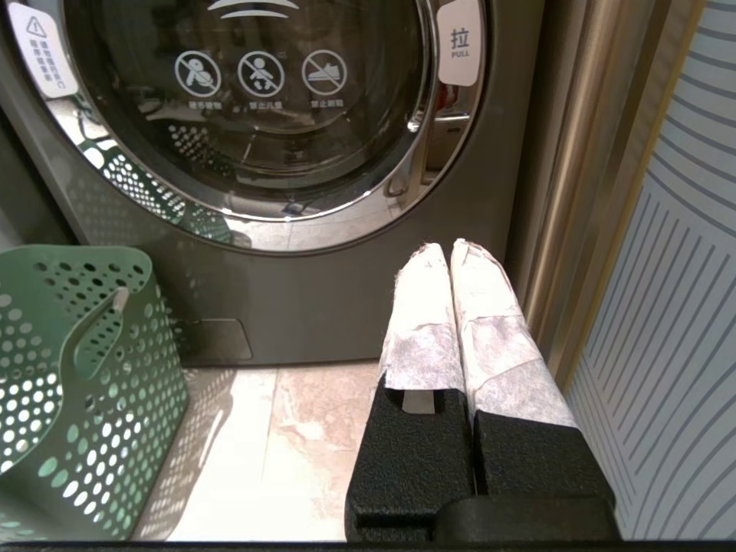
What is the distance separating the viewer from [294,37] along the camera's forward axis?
1.878ft

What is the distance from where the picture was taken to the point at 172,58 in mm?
590

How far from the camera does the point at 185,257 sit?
78.7cm

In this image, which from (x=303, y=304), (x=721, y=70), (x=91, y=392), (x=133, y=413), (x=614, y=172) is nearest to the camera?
(x=721, y=70)

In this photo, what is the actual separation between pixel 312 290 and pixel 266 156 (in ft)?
0.801

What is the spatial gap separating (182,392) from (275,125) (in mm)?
496

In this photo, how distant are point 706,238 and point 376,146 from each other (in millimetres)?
469

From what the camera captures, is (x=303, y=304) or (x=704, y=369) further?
(x=303, y=304)

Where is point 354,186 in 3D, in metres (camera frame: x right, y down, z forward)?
(-0.017, -0.123, 0.693)

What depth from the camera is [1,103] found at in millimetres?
658

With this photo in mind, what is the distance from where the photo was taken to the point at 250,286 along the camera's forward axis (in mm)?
822

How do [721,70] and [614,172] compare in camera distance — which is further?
[614,172]

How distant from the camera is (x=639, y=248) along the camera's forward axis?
0.320 metres

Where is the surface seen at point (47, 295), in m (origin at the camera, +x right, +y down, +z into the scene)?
(-0.513, 0.032, 0.840)

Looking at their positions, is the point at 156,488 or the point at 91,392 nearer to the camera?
the point at 91,392

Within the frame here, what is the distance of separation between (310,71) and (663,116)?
424mm

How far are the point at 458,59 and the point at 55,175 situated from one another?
567mm

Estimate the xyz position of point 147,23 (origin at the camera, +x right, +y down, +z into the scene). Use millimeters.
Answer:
(-240, -277, 565)

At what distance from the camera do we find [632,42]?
286 millimetres

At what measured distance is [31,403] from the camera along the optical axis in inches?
33.36

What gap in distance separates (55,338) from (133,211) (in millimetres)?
309

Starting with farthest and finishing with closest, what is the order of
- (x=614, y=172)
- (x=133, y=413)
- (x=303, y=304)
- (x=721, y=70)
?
(x=303, y=304), (x=133, y=413), (x=614, y=172), (x=721, y=70)

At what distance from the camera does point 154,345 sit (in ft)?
2.492
